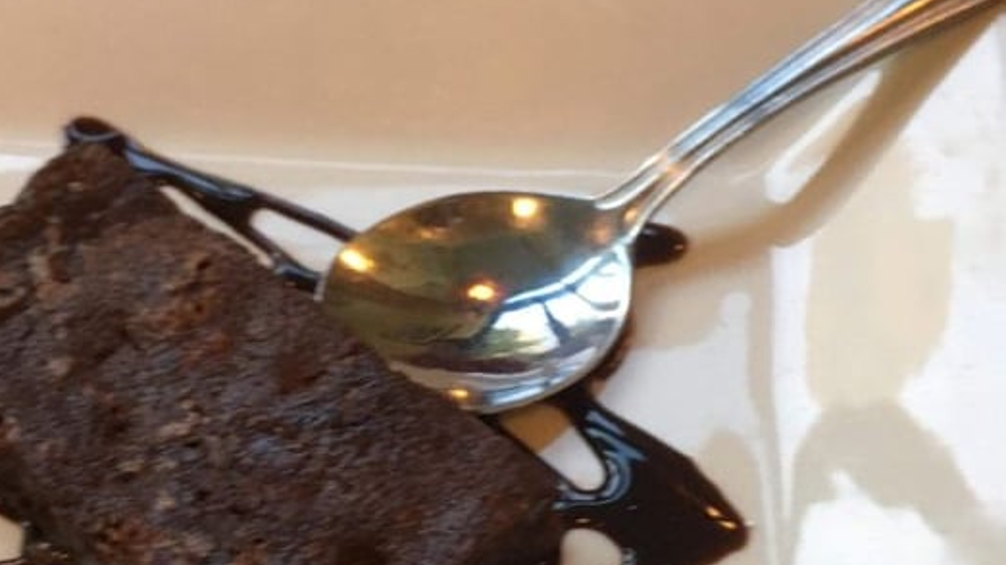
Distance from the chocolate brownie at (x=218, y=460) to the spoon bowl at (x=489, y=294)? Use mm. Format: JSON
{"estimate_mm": 51}
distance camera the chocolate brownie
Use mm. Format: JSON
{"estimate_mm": 303}
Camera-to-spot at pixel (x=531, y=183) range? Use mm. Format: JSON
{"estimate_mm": 341}
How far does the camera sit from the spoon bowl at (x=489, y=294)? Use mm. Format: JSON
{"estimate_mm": 328}
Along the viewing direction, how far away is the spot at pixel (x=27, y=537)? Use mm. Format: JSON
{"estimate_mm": 318}
